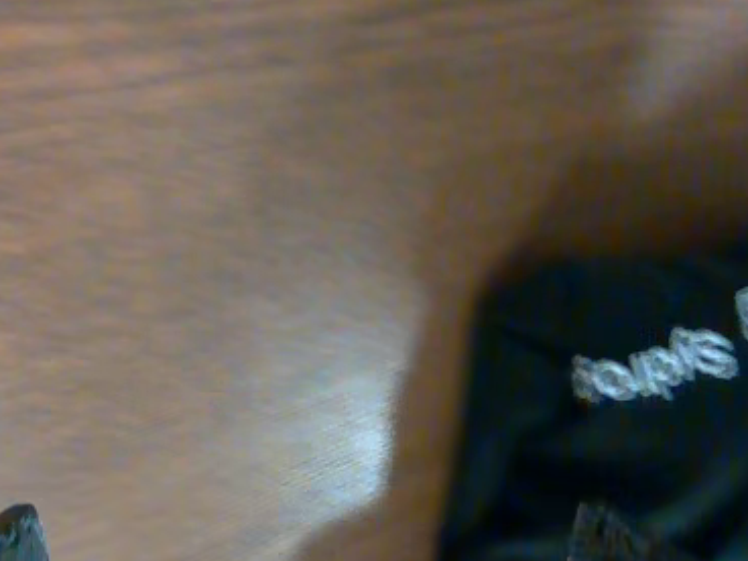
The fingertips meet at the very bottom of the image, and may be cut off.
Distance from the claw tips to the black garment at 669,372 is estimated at 15.4 cm.
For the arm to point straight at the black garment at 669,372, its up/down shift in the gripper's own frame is 3.6 cm down.
